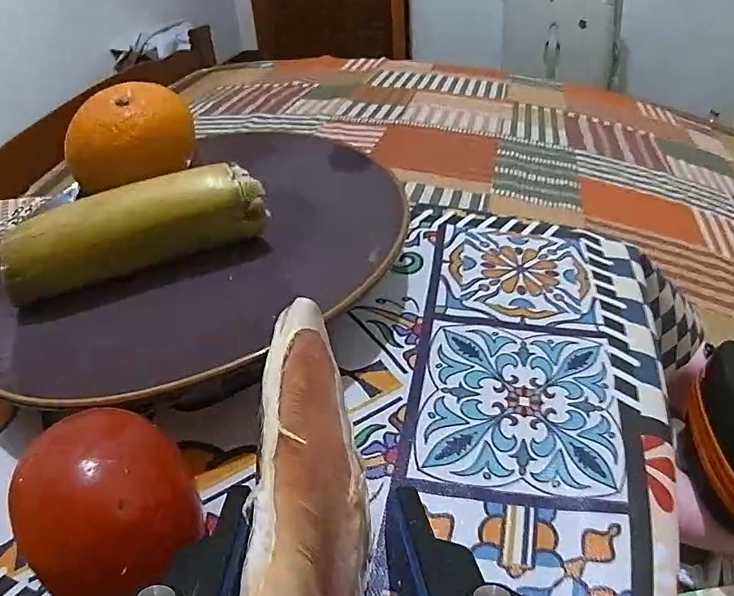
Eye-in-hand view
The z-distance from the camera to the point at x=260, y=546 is 7.8 cm.
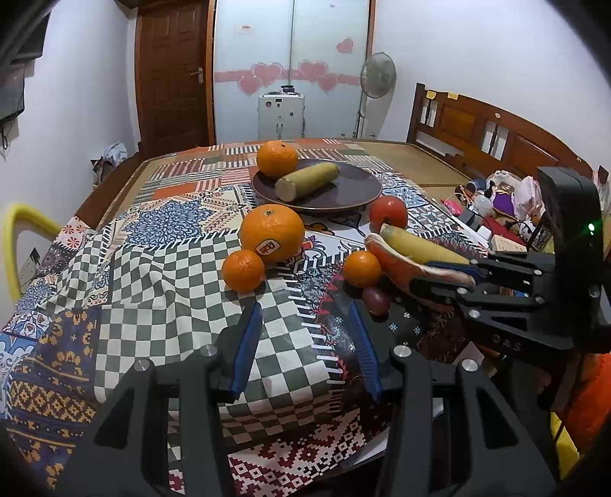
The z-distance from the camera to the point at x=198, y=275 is 21.2 cm.
